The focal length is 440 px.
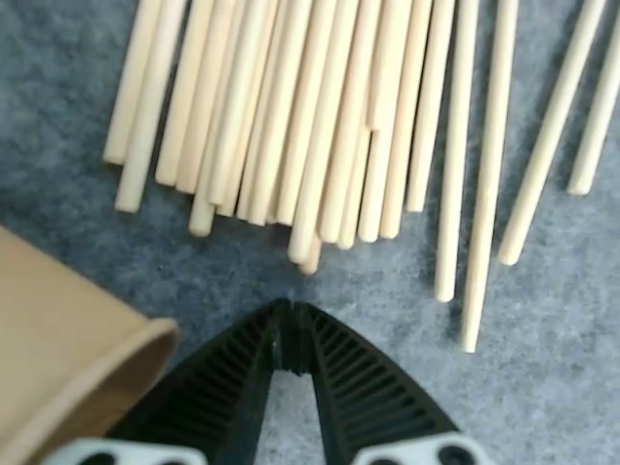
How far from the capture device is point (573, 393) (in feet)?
0.508

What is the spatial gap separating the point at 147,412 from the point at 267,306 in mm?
47

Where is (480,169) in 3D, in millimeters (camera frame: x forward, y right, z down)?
(151, 59, -22)

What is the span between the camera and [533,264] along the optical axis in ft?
0.512

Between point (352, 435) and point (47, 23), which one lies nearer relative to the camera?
point (352, 435)

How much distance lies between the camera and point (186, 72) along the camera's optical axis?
13.2 cm

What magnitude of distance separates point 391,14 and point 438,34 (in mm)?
18

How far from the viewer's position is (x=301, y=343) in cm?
11.9

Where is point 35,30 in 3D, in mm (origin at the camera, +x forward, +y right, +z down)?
(138, -85, -63)

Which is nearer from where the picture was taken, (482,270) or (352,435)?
(352,435)

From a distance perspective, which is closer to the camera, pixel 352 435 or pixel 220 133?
pixel 352 435

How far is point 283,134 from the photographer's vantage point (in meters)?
0.131

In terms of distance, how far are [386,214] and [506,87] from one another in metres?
0.061

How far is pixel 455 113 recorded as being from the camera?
5.79 inches

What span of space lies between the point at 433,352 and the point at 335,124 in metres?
0.084

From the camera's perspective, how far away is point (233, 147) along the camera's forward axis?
0.419 ft

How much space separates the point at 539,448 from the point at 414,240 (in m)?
0.086

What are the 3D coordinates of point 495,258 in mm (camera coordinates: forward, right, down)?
(154, 65, 9)

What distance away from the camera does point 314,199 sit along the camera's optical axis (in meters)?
0.129

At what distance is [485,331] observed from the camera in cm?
15.3
